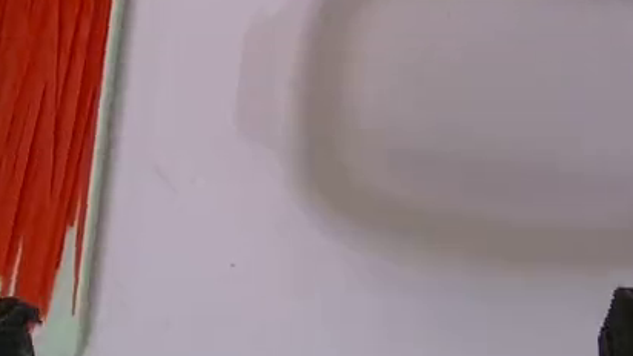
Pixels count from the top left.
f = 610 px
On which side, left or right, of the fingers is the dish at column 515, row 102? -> Right
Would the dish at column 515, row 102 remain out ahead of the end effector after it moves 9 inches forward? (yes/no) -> No
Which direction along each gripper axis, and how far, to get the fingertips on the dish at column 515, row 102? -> Right 3.7 inches; down 2.0 inches; forward 7.5 inches
